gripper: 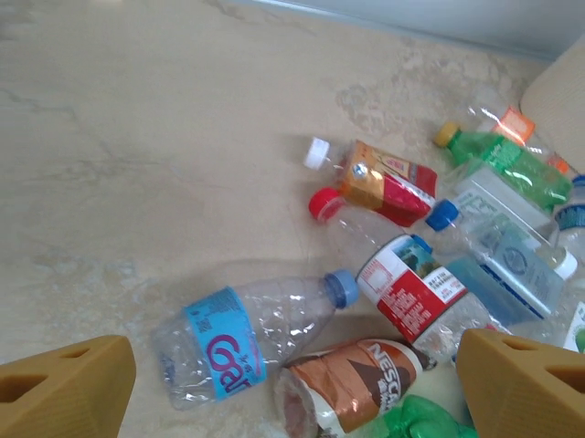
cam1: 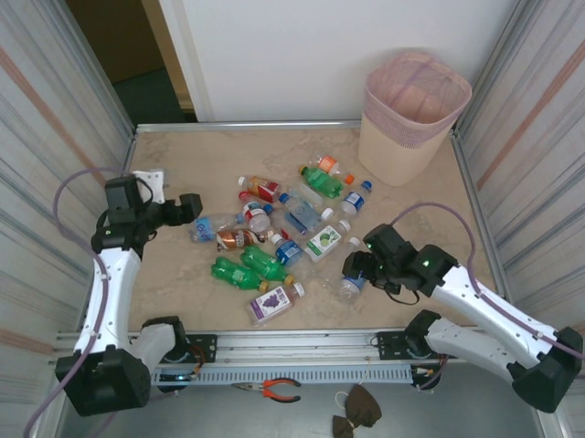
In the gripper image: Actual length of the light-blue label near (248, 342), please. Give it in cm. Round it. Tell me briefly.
Along its longest axis, the light-blue label near (248, 342) measures 7 cm.
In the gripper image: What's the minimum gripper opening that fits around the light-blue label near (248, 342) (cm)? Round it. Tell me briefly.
To grasp the light-blue label near (248, 342), the gripper must open about 4 cm.
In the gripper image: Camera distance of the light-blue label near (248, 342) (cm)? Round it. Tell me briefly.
The range from the camera to the light-blue label near (248, 342) is 24 cm.
